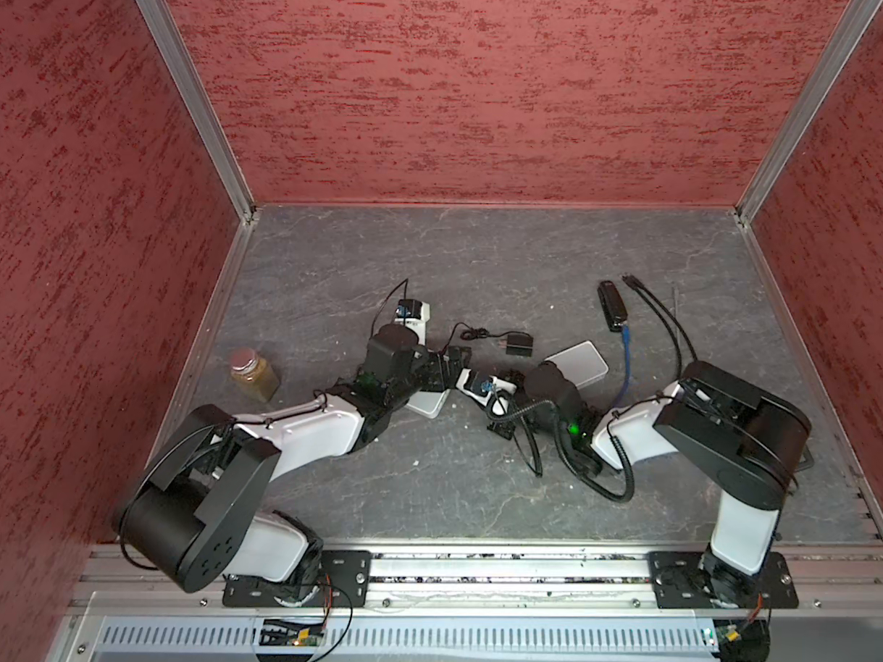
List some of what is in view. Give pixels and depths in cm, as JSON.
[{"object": "spice jar with brown contents", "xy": [258, 374], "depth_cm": 87.0}]
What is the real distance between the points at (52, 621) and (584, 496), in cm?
76.0
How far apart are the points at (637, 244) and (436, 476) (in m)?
0.667
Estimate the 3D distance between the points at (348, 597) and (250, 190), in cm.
88.9
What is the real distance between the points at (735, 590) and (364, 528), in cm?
51.3
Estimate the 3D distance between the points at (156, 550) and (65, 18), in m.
0.706
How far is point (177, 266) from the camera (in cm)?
99.7
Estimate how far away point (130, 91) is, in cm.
85.8
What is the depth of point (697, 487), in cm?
84.1
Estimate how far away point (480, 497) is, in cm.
82.8
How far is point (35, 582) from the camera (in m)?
0.674
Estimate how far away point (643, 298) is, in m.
1.080
